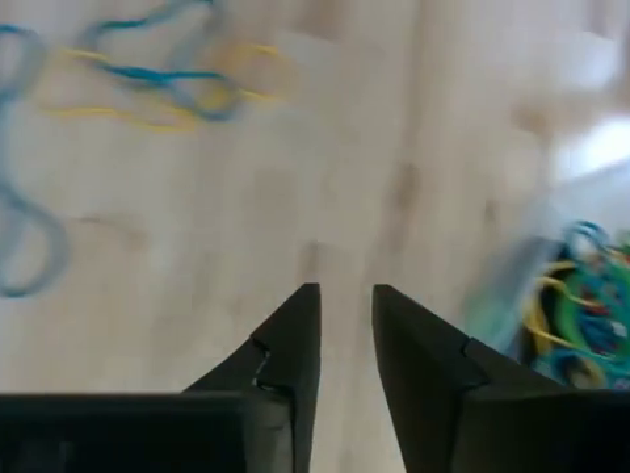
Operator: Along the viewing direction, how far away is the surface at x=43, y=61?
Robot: The camera is 22.6 centimeters from the surface at x=43, y=61.
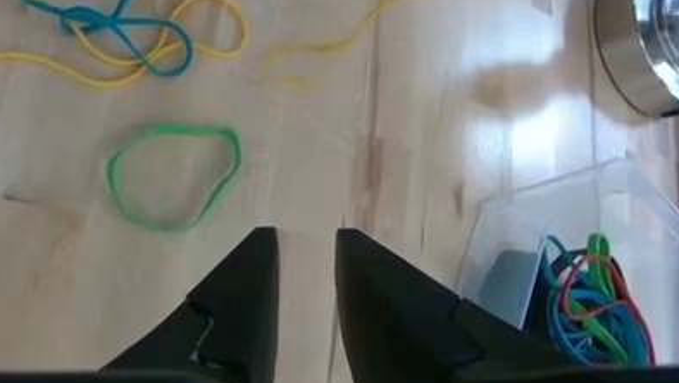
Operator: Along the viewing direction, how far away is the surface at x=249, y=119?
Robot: The camera is 28.0 centimeters from the surface at x=249, y=119.
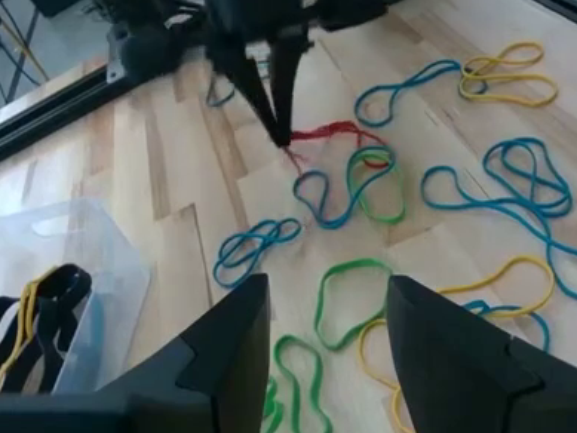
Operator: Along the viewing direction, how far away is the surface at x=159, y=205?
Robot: The camera is 46.3 centimeters from the surface at x=159, y=205.
